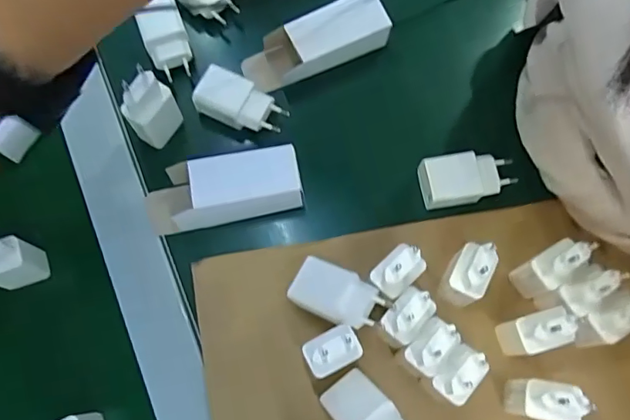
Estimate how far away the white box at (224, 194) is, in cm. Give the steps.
Edge pixels: (146, 204), (300, 173)
True size ≈ 13.3 cm
Apparent size = √((300 − 146)² + (204 − 173)²) = 157 px
Focal length ≈ 500 px
Depth = focal length × true size / apparent size = 500 × 13.3 / 157 = 42.4 cm
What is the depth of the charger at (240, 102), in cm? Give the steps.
Edge pixels: (194, 88), (279, 129)
True size ≈ 8.4 cm
Apparent size = √((279 − 194)² + (129 − 88)²) = 94 px
Depth = focal length × true size / apparent size = 500 × 8.4 / 94 = 44.7 cm
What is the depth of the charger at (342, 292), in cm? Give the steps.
Edge pixels: (290, 283), (373, 323)
True size ≈ 7.2 cm
Apparent size = √((373 − 290)² + (323 − 283)²) = 92 px
Depth = focal length × true size / apparent size = 500 × 7.2 / 92 = 39.1 cm
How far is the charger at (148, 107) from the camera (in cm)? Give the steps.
Edge pixels: (123, 81), (176, 132)
True size ≈ 6.1 cm
Apparent size = √((176 − 123)² + (132 − 81)²) = 74 px
Depth = focal length × true size / apparent size = 500 × 6.1 / 74 = 41.2 cm
